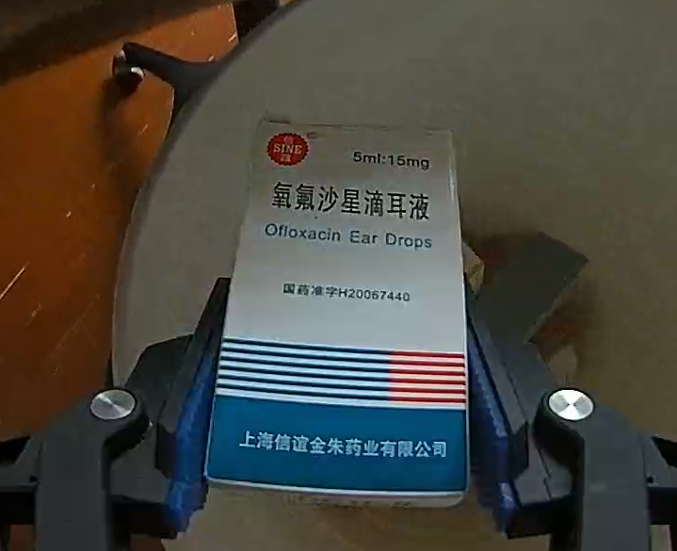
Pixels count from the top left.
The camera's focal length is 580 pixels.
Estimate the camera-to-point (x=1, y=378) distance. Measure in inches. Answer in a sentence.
Seen from the camera, point (x=1, y=378) lies at a depth of 33.6 inches.

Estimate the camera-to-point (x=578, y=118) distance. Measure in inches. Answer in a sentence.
Seen from the camera, point (x=578, y=118) lies at a depth of 9.0 inches.

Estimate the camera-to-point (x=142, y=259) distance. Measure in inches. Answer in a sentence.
Seen from the camera, point (x=142, y=259) lies at a depth of 6.0 inches.

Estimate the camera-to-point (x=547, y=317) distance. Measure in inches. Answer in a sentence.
Seen from the camera, point (x=547, y=317) lies at a depth of 13.3 inches.

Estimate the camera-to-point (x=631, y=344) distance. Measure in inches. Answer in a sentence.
Seen from the camera, point (x=631, y=344) lies at a depth of 12.4 inches.

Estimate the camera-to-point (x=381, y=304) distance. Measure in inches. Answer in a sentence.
Seen from the camera, point (x=381, y=304) lies at a depth of 3.8 inches.

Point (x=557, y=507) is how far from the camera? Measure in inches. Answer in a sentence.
The camera is separated from point (x=557, y=507) by 2.8 inches.

